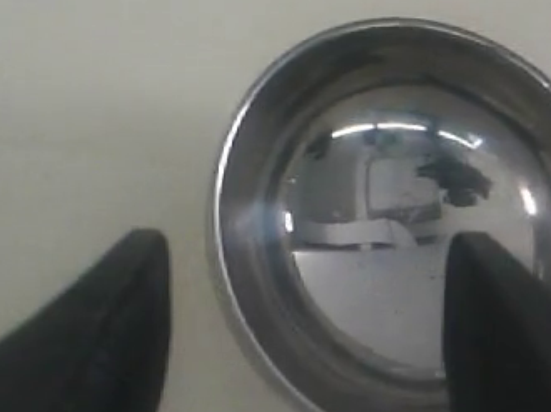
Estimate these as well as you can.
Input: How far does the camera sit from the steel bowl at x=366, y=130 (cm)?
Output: That's 28.2cm.
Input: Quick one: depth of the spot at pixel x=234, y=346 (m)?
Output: 0.300m, roughly.
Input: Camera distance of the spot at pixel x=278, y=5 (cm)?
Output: It's about 34.1cm away.
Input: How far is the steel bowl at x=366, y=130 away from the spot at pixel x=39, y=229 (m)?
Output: I get 0.121m.
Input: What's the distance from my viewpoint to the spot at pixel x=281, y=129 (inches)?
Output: It's roughly 10.4in from the lens.
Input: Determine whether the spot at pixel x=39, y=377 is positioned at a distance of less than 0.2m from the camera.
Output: yes
